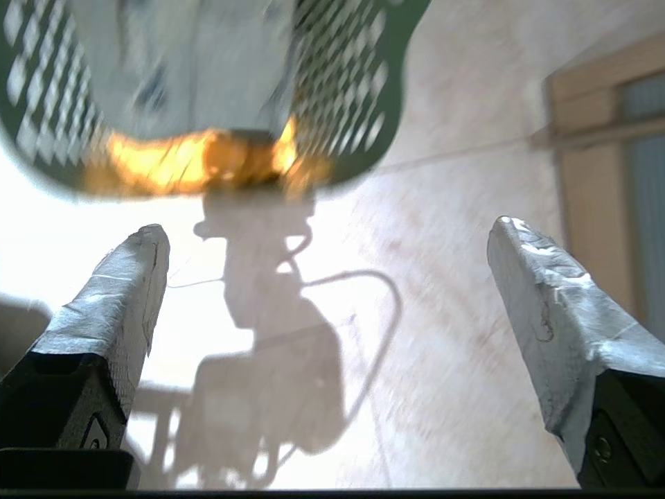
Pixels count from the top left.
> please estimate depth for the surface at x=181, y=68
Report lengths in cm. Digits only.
45.6
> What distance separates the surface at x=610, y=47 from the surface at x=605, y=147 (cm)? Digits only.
23.8
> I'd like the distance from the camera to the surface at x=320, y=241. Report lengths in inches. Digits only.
26.2
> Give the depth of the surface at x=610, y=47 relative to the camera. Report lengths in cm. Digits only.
78.0
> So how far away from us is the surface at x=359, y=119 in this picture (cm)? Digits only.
40.2
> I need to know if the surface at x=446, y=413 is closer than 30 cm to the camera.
No.
